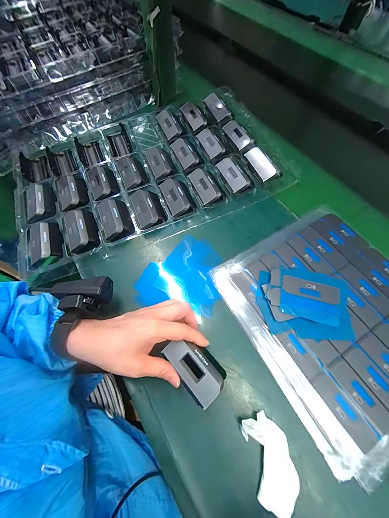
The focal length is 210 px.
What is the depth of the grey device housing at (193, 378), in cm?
25.0
